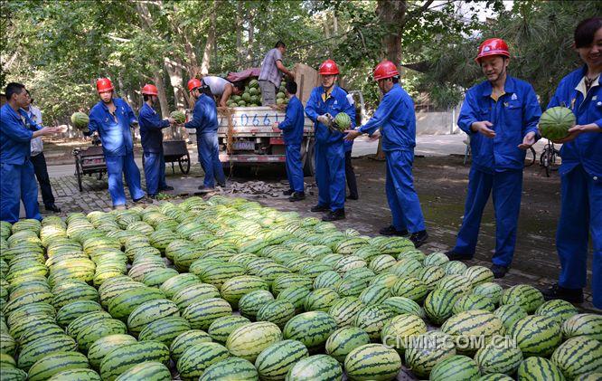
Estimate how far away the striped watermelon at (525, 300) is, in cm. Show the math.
Opposite edges: (504, 291), (542, 303)
Actual size: about 30.3 cm
Apparent size = sqrt((542 - 504)^2 + (303 - 291)^2) = 40 px
Focal length: about 430 px
Depth = focal length * actual size / apparent size = 430 * 30.3 / 40 = 325.7 cm
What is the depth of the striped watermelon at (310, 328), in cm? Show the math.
Opposite edges: (282, 329), (336, 329)
Actual size: about 35.3 cm
Apparent size = 336 - 282 = 54 px
Depth = focal length * actual size / apparent size = 430 * 35.3 / 54 = 281.1 cm
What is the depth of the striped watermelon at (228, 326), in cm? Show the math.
Opposite edges: (213, 340), (242, 316)
Actual size: about 25.2 cm
Apparent size = sqrt((242 - 213)^2 + (340 - 316)^2) = 38 px
Depth = focal length * actual size / apparent size = 430 * 25.2 / 38 = 285.2 cm
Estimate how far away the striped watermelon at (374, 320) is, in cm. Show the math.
Opposite edges: (390, 308), (370, 339)
Actual size: about 25.2 cm
Apparent size = sqrt((390 - 370)^2 + (339 - 308)^2) = 37 px
Depth = focal length * actual size / apparent size = 430 * 25.2 / 37 = 292.9 cm
